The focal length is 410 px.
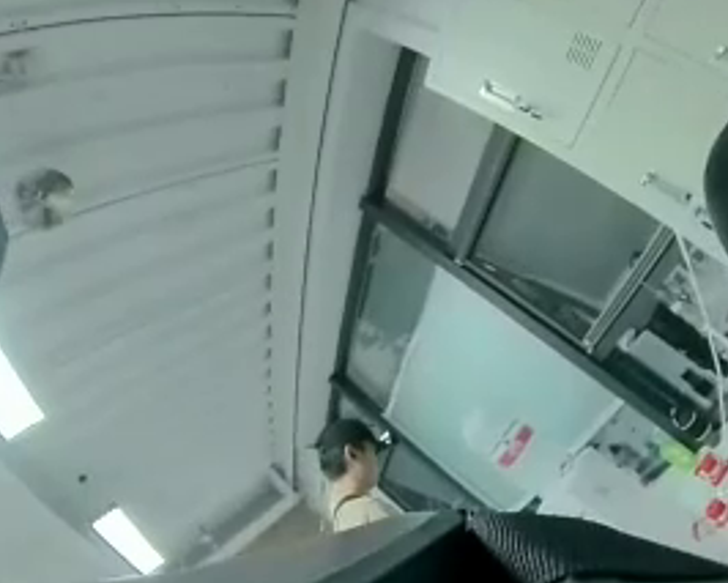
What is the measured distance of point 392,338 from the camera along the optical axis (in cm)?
285.8

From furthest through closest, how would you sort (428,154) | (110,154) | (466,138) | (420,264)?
(420,264)
(428,154)
(466,138)
(110,154)

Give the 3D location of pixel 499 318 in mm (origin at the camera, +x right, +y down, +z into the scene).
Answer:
(710, 144, 2097)

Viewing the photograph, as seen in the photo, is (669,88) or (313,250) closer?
(669,88)

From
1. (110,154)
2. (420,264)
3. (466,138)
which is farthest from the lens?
(420,264)

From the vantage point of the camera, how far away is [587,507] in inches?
49.74

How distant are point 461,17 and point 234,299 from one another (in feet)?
7.065

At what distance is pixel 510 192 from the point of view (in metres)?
1.799

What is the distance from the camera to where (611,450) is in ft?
6.350

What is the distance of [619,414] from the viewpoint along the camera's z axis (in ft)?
5.863

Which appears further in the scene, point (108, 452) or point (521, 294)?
point (108, 452)

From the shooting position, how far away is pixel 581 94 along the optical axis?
767 millimetres

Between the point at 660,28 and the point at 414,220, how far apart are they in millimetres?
1730

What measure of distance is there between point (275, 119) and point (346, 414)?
268.8cm

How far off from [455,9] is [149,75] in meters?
1.250

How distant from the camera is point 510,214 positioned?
184.2 centimetres

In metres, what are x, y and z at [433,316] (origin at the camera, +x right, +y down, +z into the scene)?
(0.413, 0.148, 2.456)

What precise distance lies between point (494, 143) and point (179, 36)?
137.3cm

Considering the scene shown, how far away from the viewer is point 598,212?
1.554 m

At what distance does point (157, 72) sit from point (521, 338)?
2052 mm

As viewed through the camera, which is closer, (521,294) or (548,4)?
(548,4)

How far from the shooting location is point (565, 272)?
1767mm

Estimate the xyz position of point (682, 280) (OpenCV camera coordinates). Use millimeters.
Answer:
(1331, -60, 1412)
